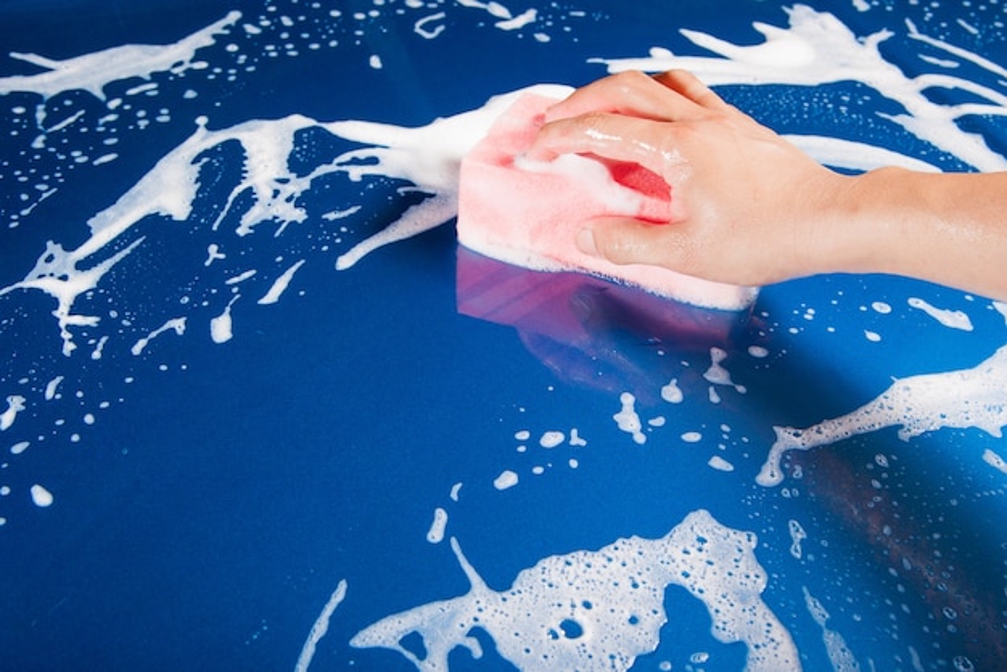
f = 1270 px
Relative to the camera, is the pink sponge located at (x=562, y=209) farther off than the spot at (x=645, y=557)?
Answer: Yes
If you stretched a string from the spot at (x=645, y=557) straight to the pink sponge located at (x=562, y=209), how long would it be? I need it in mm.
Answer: About 196 mm
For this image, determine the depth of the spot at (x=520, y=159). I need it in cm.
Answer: About 66.8 cm
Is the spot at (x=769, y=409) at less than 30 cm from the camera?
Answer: No
